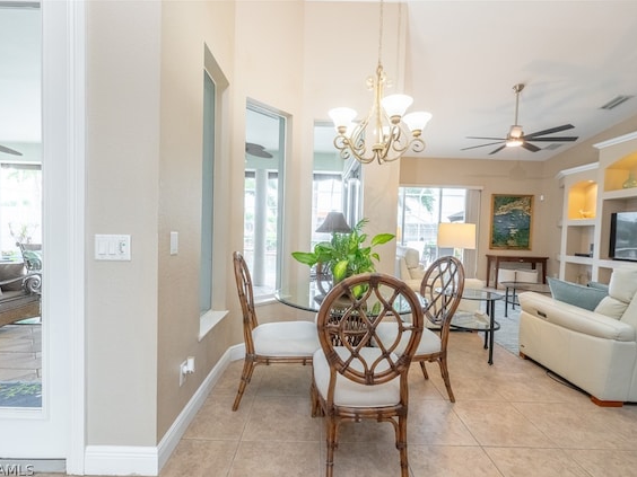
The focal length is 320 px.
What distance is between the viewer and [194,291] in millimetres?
2019

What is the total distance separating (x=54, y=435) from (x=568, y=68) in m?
6.41

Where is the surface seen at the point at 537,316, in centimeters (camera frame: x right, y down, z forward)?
(202, 72, 294)

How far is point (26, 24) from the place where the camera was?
5.06ft

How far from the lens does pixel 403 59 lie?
10.9 ft

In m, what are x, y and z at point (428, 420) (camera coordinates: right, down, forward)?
(0.71, 1.18, 2.05)

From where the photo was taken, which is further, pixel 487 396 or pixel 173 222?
pixel 487 396

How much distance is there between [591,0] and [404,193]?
449 cm

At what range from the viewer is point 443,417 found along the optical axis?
6.81 ft

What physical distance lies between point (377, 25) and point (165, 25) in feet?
8.57

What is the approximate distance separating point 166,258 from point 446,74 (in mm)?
4680

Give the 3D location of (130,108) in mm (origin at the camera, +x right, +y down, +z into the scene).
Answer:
(-884, -610, 1475)

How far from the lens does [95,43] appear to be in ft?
4.80

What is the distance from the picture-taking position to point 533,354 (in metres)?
2.96

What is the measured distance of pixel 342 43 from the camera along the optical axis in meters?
3.42

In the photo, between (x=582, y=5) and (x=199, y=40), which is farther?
(x=582, y=5)

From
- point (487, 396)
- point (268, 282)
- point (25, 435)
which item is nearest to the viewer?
point (25, 435)

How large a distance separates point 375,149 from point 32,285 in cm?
241

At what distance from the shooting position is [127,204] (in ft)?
4.88

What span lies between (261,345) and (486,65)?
467cm

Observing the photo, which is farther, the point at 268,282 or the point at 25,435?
the point at 268,282

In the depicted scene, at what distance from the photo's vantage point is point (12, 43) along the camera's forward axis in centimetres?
155

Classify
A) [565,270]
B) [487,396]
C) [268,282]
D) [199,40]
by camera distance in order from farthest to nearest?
[565,270] → [268,282] → [487,396] → [199,40]
